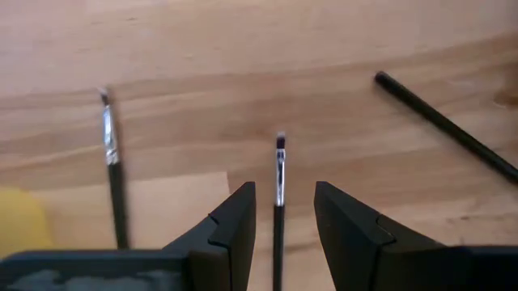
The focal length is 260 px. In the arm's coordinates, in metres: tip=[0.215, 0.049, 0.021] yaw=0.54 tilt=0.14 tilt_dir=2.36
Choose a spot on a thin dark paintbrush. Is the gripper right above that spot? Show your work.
Thin dark paintbrush: pixel (279, 182)
Where the gripper would land: (285, 164)
Error right in the image: about -0.004 m
Error up in the image: about -0.010 m
Image right, in the arm's axes = (cos(yaw), sin(yaw)) = (cos(0.54), sin(0.54)) = (0.858, 0.514)
Image up, in the arm's axes = (-sin(yaw), cos(yaw)) = (-0.514, 0.858)
Move = error right * image right + error up * image up = -0.004 * (0.858, 0.514) + (-0.010) * (-0.514, 0.858) = (0.002, -0.011) m
New position = tip + move = (0.215, 0.049) + (0.002, -0.011) = (0.217, 0.038) m
Distance to move = sqrt(0.002^2 + (-0.011)^2) = 0.011 m
Lined up (within 0.02 m)? 0.011 < 0.02, so yes
